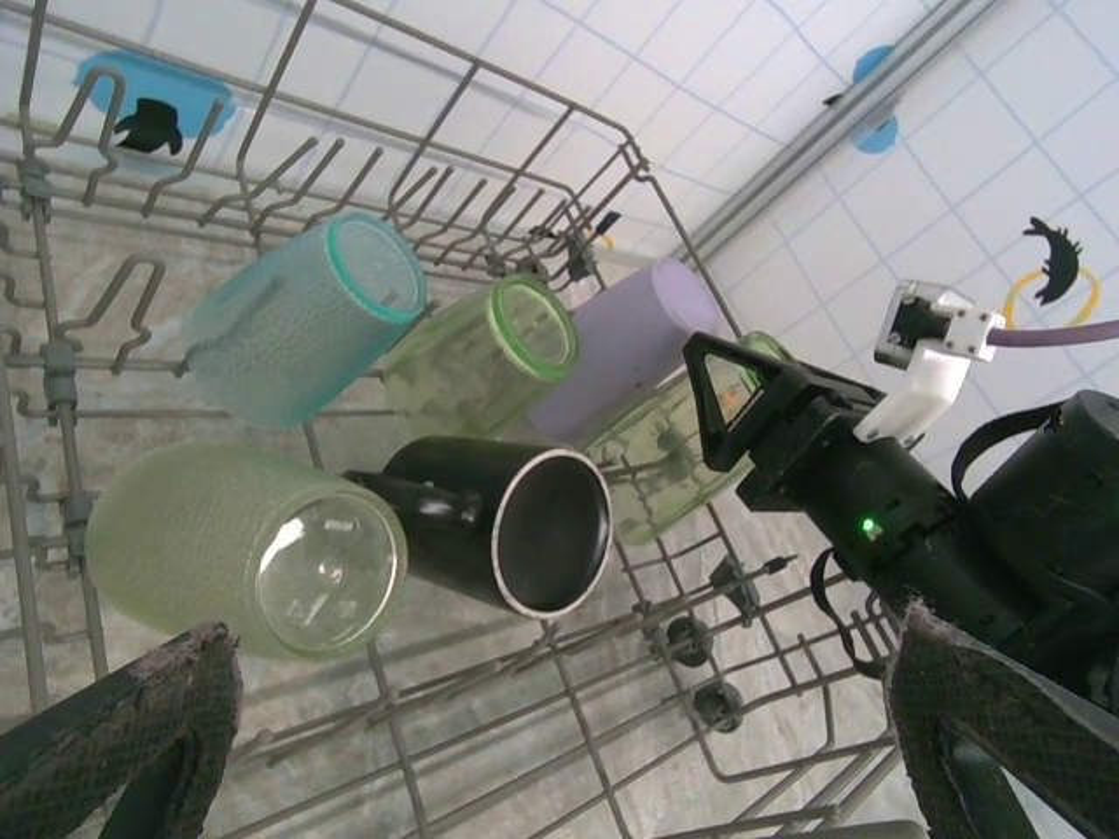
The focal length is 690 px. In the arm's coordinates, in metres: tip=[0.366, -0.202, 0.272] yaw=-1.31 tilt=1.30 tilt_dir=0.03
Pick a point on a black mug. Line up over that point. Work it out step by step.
Black mug: at (507, 523)
Where the gripper would land: below the image
Gap right in the image: about 0.079 m
Gap up in the image: about 0.128 m
Image right, in the arm's axes = (cos(yaw), sin(yaw)) = (cos(-1.31), sin(-1.31)) = (0.258, -0.966)
Image up, in the arm's axes = (-sin(yaw), cos(yaw)) = (0.966, 0.258)
Move = gap right * image right + gap up * image up = 0.079 * (0.258, -0.966) + 0.128 * (0.966, 0.258) = (0.144, -0.043) m
Goal = tip + move = (0.366, -0.202) + (0.144, -0.043) = (0.510, -0.245) m
Length of the move = sqrt(0.144^2 + (-0.043)^2) = 0.150 m
Already lined up (within 0.02 m)? 0.150 >= 0.02, so no
